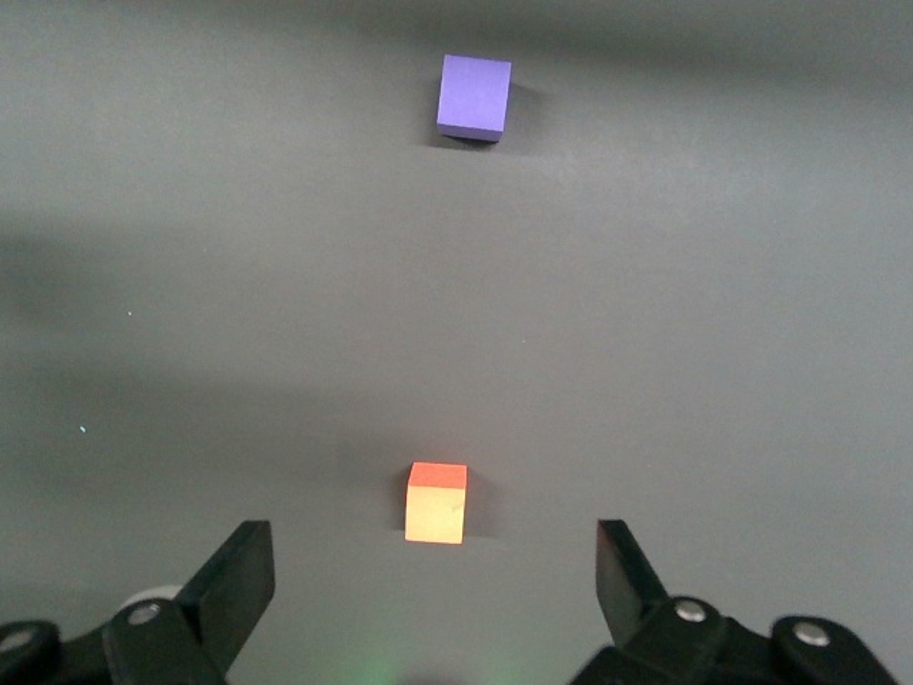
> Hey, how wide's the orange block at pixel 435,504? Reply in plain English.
Around 62mm across.
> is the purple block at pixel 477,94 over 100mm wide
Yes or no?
No.
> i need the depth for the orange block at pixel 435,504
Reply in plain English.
Depth: 573mm.
